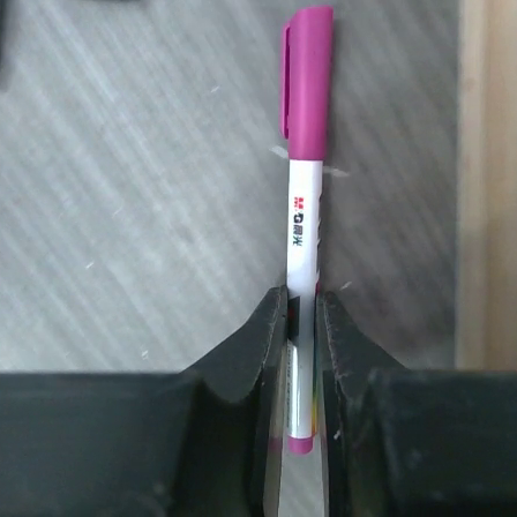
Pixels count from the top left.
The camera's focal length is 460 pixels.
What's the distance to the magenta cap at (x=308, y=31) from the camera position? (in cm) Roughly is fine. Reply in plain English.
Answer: The magenta cap at (x=308, y=31) appears at a camera distance of 12 cm.
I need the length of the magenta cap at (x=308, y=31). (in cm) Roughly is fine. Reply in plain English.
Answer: The longest visible dimension of the magenta cap at (x=308, y=31) is 4 cm.
